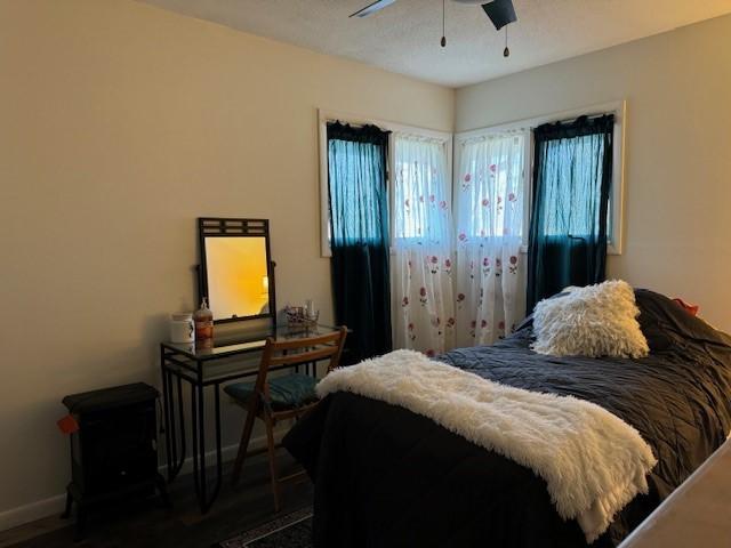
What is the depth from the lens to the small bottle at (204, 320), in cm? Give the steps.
Edge pixels: (203, 297), (207, 347)
True size parallel to the image plane: about 27.4 cm
Apparent size = sqrt((207 - 203)^2 + (347 - 297)^2) = 50 px
Focal length: about 500 px
Depth = focal length * true size / apparent size = 500 * 27.4 / 50 = 274.0 cm
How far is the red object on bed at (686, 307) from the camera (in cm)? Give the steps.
Edge pixels: (672, 300), (698, 311)
True size parallel to the image plane: about 16.5 cm
Apparent size = sqrt((698 - 672)^2 + (311 - 300)^2) = 28 px
Depth = focal length * true size / apparent size = 500 * 16.5 / 28 = 294.6 cm
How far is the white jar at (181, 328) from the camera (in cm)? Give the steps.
Edge pixels: (181, 312), (181, 343)
True size parallel to the image plane: about 16.6 cm
Apparent size = 343 - 312 = 31 px
Depth = focal length * true size / apparent size = 500 * 16.6 / 31 = 267.7 cm
